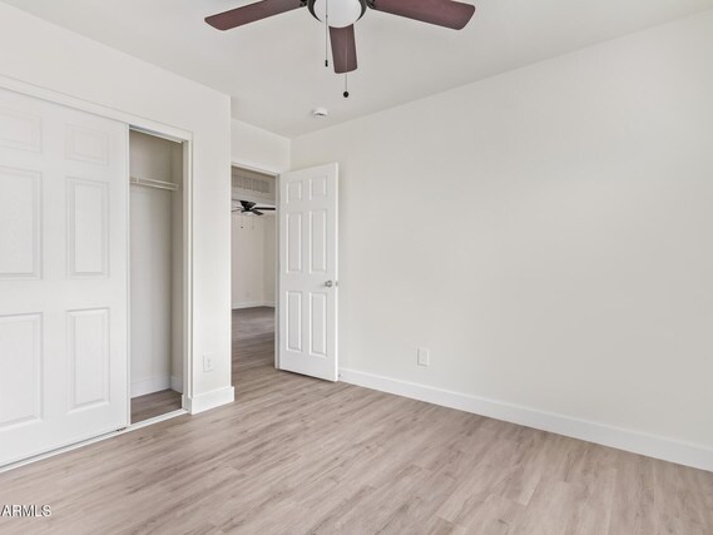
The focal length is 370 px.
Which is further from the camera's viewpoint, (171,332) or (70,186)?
(171,332)

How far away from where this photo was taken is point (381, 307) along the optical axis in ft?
11.5

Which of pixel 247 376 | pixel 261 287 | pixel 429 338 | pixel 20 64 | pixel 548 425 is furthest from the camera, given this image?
pixel 261 287

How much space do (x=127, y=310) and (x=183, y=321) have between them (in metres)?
0.48

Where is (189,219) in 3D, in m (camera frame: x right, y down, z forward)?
(-1.31, -0.37, 2.96)

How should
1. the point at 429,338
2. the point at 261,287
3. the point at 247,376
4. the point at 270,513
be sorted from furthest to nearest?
the point at 261,287, the point at 247,376, the point at 429,338, the point at 270,513

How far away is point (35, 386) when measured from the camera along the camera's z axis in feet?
7.45

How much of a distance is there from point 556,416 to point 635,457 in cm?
47

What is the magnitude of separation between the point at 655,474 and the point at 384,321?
2.12 metres

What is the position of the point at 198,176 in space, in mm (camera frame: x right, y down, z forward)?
(-1261, -731, 2996)

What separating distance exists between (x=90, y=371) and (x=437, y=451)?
91.8 inches

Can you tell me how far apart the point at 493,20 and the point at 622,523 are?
2703 millimetres

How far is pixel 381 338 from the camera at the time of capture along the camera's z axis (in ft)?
11.5

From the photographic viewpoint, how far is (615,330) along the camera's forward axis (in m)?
2.36

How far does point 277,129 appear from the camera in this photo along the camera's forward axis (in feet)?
12.8

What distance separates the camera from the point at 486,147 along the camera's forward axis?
2874mm

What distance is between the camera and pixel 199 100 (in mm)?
2999

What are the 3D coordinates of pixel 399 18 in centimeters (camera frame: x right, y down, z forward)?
(25, -145, 216)

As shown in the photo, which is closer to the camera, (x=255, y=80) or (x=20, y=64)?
(x=20, y=64)

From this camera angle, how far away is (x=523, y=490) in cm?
193

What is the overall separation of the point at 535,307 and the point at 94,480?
2911mm

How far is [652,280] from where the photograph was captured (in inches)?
88.2

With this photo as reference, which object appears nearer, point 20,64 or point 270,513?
point 270,513
